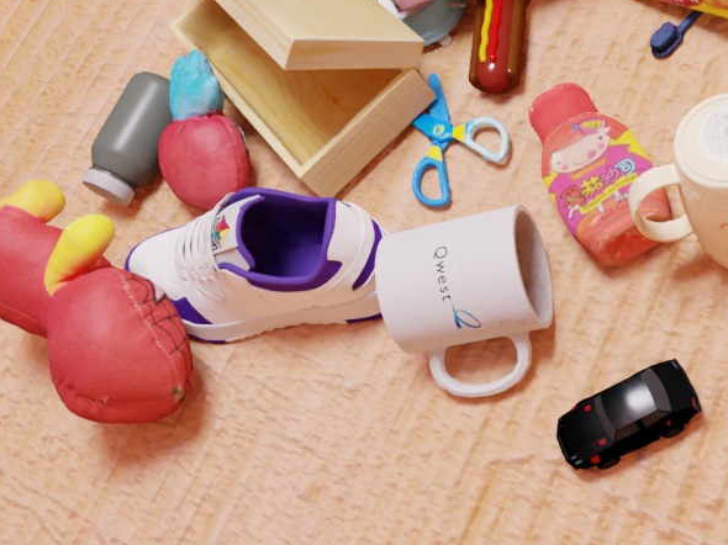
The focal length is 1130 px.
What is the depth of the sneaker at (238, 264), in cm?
83.0
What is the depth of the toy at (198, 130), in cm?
92.3
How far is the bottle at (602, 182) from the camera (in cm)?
78.7
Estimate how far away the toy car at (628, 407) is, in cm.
69.9
